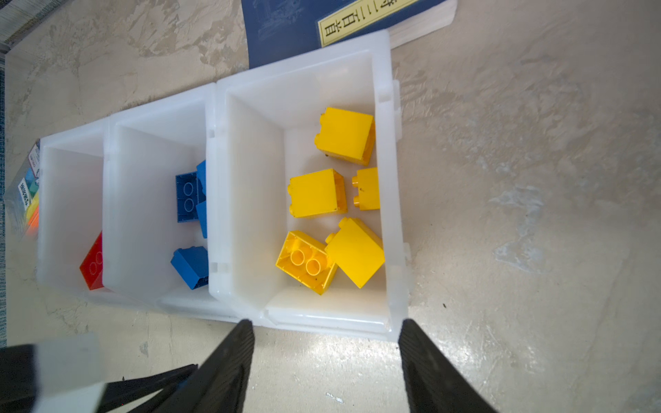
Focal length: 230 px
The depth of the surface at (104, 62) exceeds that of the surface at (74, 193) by 3.4 in.
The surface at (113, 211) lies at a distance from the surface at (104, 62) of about 11.7 in.
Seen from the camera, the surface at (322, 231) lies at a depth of 8.6 in.
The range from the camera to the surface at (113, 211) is 8.0 in.
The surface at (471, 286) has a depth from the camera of 7.0 in.
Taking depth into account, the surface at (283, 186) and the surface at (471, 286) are 7.0 in apart.
